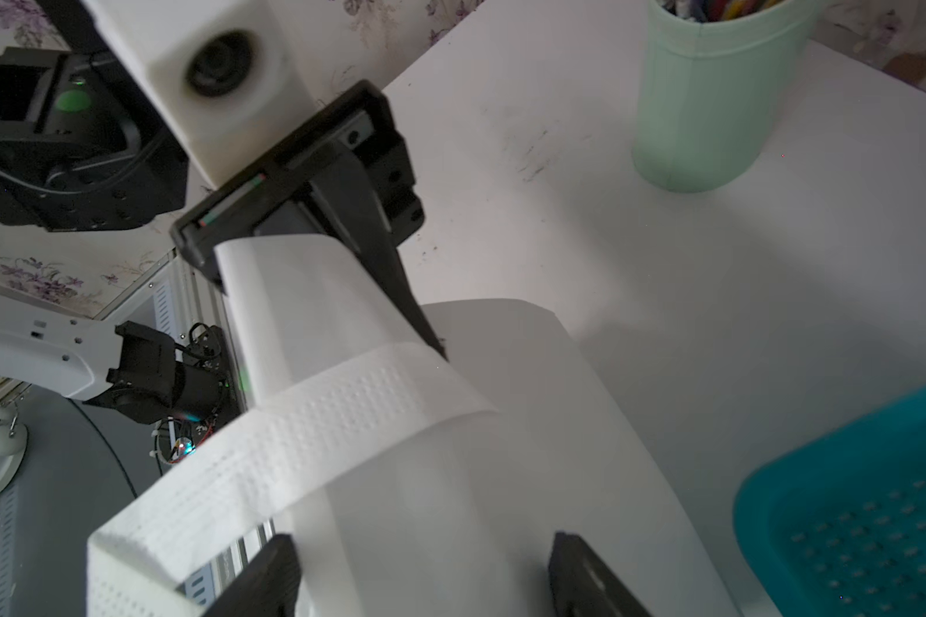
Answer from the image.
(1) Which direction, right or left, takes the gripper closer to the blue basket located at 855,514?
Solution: Right.
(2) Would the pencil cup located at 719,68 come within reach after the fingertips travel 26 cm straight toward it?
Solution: No.
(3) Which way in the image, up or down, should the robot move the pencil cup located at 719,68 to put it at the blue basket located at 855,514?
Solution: Down.
